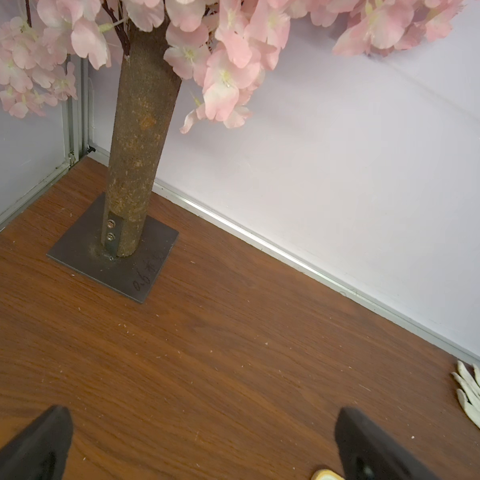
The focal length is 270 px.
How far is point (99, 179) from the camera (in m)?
0.474
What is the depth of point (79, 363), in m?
0.306
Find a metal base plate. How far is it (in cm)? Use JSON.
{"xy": [126, 274], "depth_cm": 38.4}
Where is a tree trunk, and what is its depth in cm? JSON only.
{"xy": [150, 84], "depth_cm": 21.6}
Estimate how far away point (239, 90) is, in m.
0.183
